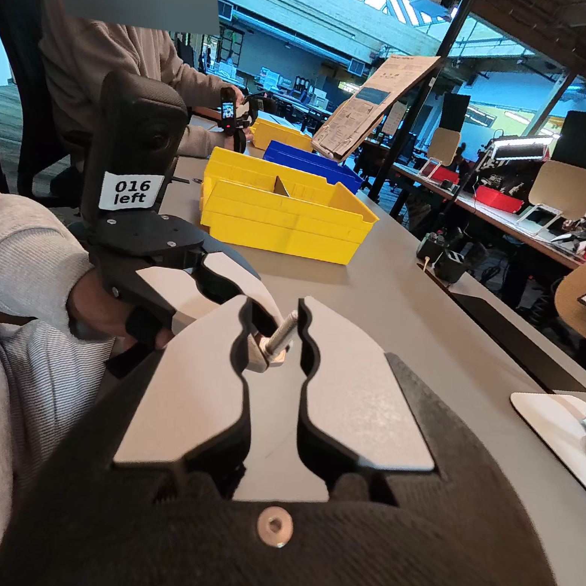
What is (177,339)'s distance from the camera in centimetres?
9.6

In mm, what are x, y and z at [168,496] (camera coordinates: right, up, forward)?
(-26, -43, 58)

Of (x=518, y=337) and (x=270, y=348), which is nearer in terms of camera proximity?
(x=270, y=348)

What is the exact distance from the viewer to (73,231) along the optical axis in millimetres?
269

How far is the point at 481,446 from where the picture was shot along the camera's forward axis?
68mm

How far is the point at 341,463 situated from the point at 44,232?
0.280m

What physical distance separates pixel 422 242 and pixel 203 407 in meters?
0.819

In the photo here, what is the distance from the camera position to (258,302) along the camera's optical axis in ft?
0.606

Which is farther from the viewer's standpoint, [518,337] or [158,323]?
[518,337]

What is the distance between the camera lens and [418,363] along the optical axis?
410 mm

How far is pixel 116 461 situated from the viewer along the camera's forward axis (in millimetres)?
59

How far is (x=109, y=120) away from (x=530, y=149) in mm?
2423

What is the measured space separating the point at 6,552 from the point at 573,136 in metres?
2.316

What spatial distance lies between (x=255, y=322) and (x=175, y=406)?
11.4cm

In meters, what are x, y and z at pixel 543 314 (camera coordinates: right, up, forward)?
(1.274, -0.123, 1.630)

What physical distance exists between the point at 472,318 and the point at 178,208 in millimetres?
598

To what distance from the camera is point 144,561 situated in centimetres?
4.1

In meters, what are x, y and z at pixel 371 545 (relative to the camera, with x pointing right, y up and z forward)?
(0.012, -0.041, 0.046)

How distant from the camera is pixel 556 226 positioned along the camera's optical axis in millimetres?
2091

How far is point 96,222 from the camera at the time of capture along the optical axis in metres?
0.195
